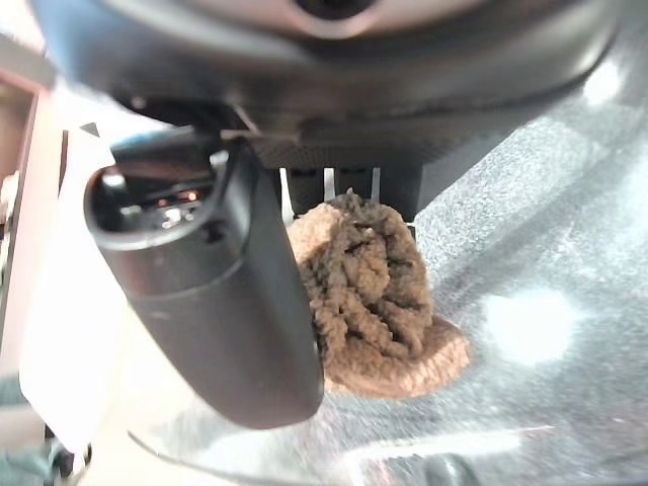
- distance camera to pixel x=326, y=22: 0.040 m.
- distance from pixel x=567, y=246 to pixel x=537, y=374: 0.161 m.
- pixel x=638, y=148 to pixel x=571, y=184 straight line: 0.076 m.
- larger camera distance pixel x=638, y=148 or pixel x=320, y=238: Pixel x=638, y=148.
- pixel x=567, y=246 camera range: 0.378 m.
- pixel x=537, y=374 depth: 0.364 m.
- pixel x=571, y=184 distance to camera: 0.390 m.
- pixel x=618, y=204 distance from viewpoint: 0.355 m.
